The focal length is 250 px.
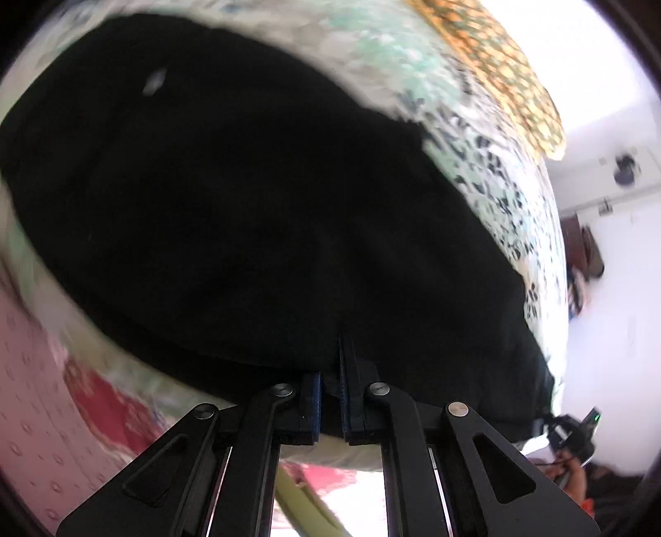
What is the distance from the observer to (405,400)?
67 millimetres

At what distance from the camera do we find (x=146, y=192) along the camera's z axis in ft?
0.340

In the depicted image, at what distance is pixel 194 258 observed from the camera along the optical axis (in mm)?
112

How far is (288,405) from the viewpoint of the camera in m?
0.072

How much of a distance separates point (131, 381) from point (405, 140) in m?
0.259

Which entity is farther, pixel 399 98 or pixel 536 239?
pixel 536 239

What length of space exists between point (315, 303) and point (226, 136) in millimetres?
109

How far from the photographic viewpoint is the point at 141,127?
104 mm

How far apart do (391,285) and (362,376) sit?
0.084 m

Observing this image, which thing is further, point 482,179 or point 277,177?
point 482,179

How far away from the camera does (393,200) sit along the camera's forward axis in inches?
6.78

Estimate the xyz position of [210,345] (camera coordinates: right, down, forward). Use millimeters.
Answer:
(-54, 34, 107)

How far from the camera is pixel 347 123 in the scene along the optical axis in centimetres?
16.3

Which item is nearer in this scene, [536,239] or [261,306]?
[261,306]

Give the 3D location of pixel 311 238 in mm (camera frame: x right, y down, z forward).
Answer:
(-9, -19, 140)

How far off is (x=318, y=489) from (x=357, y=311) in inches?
29.03

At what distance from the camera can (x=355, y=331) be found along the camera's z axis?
142mm

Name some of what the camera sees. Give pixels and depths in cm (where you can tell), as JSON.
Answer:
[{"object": "leaf-print bedspread", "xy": [495, 173], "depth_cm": 42.5}, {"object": "orange patterned pillow", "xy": [495, 70]}]
